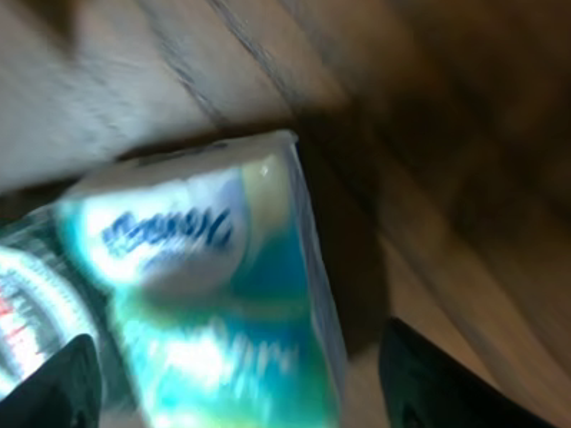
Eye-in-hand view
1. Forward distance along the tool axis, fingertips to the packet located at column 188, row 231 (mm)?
roughly 14mm
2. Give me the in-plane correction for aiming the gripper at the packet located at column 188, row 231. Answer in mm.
left by 8mm, up by 24mm
